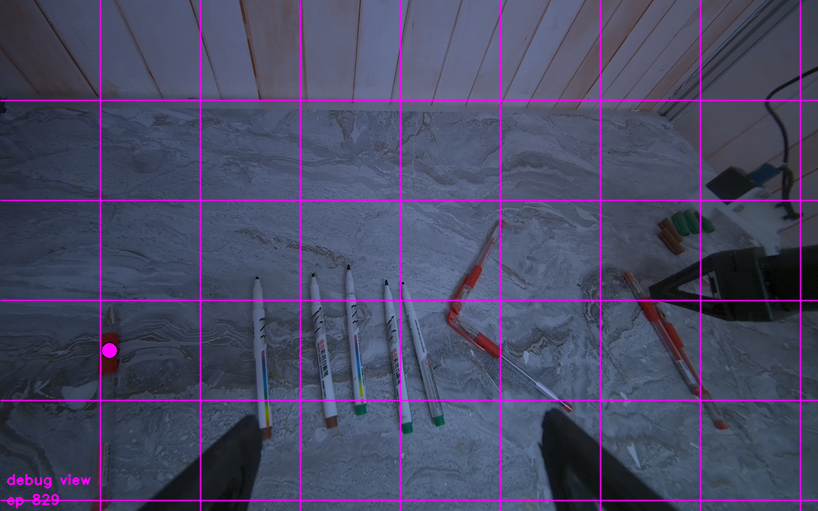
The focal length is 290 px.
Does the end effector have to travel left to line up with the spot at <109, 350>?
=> yep
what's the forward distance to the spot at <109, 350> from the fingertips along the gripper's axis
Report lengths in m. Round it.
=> 0.11
